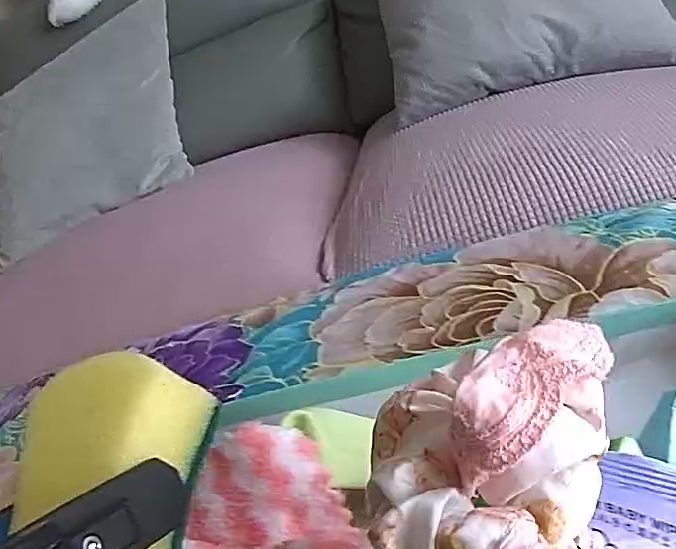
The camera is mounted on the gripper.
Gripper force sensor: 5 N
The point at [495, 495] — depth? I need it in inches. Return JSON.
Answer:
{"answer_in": 3.9}
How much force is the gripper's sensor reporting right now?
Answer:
5 N
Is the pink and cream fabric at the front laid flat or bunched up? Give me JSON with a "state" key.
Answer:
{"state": "bunched up"}
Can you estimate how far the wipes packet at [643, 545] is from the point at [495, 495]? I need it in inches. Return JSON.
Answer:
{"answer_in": 2.6}
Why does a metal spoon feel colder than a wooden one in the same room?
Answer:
Metal conducts heat away from your hand faster than wood does.
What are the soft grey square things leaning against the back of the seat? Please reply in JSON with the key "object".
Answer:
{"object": "cushions"}
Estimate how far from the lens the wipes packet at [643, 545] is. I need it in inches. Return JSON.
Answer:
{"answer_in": 5.1}
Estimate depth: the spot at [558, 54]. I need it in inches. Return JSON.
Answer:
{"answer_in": 28.0}
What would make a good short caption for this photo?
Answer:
Household bits in front of a sofa
